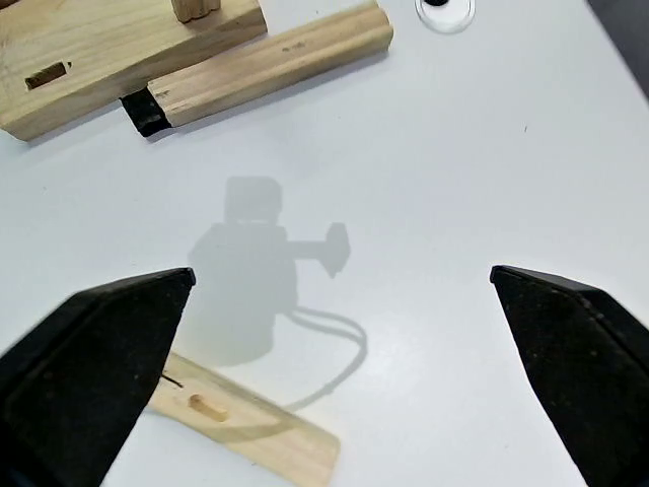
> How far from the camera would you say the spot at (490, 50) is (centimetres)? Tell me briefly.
About 29.8 cm from the camera.
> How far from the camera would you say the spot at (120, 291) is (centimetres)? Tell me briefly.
About 7.0 cm from the camera.
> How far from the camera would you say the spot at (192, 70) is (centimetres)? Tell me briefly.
About 25.9 cm from the camera.
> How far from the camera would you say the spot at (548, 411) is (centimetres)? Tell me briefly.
About 7.3 cm from the camera.
